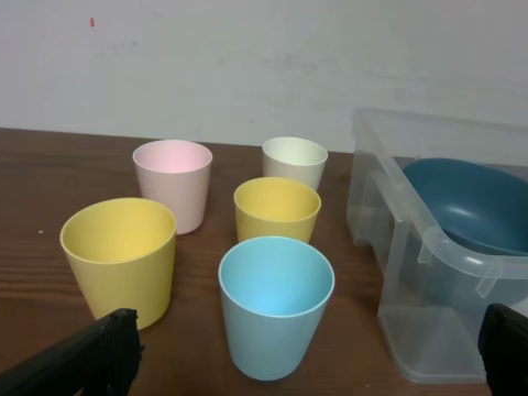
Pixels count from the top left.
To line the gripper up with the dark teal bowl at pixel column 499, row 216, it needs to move 22 cm right.
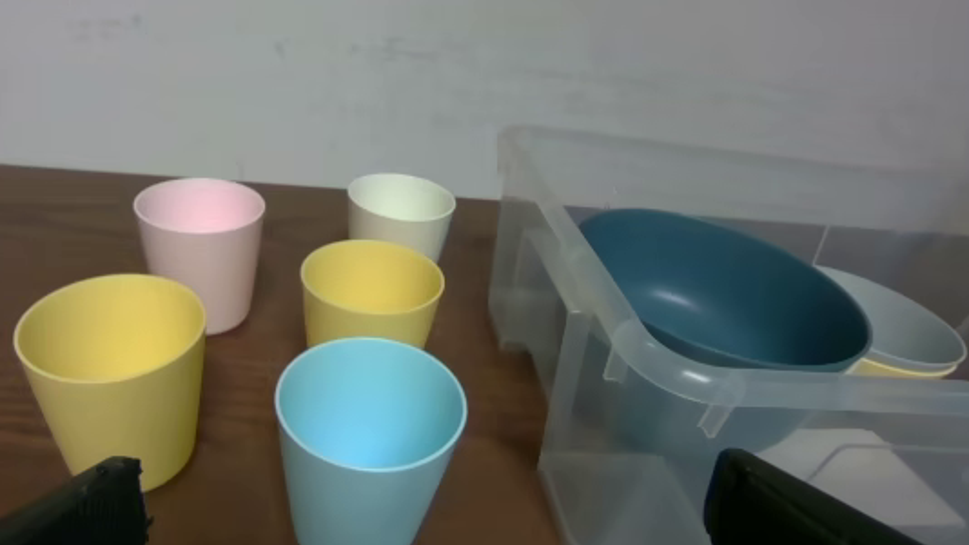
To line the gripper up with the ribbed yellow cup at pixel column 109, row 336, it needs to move 15 cm left.
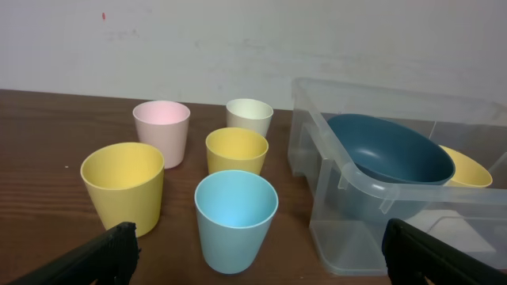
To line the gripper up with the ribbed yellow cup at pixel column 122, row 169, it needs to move 15 cm left.
